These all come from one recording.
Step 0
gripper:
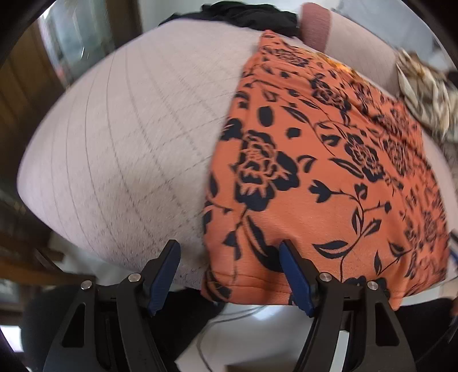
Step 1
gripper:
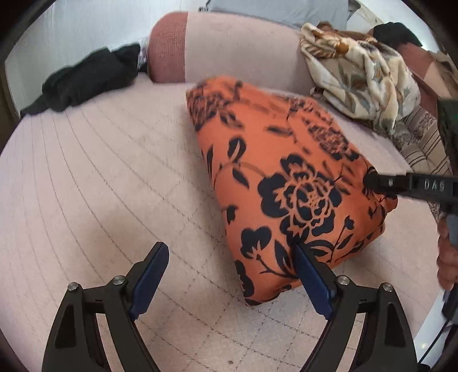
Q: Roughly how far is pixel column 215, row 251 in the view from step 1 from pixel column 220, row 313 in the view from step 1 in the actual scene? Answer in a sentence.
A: As the crow flies, pixel column 215, row 251 in the view from step 1 to pixel column 220, row 313 in the view from step 1 is 0.055 m.
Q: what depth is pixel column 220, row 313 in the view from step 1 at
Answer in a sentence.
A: The z-distance from the camera to pixel column 220, row 313 in the view from step 1 is 0.120 m.
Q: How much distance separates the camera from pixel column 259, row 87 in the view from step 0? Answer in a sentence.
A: From the lens, pixel column 259, row 87 in the view from step 0 is about 0.168 m away.
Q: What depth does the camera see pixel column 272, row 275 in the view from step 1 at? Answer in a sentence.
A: The distance from the camera to pixel column 272, row 275 in the view from step 1 comes out to 0.101 m.
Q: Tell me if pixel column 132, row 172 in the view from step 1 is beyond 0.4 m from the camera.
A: No.
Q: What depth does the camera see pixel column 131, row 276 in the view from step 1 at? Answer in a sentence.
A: As far as I can tell, pixel column 131, row 276 in the view from step 1 is 0.070 m from the camera.
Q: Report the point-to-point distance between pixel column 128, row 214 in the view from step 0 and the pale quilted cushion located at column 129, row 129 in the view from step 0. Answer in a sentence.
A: In the real scene, pixel column 128, row 214 in the view from step 0 and the pale quilted cushion located at column 129, row 129 in the view from step 0 are separated by 0.083 m, point to point.
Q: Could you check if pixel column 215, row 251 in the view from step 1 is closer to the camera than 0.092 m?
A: No.
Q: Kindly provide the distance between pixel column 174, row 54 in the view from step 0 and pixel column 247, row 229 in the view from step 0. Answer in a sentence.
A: The segment joining pixel column 174, row 54 in the view from step 0 and pixel column 247, row 229 in the view from step 0 has a length of 0.291 m.
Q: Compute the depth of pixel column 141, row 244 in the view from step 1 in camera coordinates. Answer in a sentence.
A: Seen from the camera, pixel column 141, row 244 in the view from step 1 lies at a depth of 0.132 m.
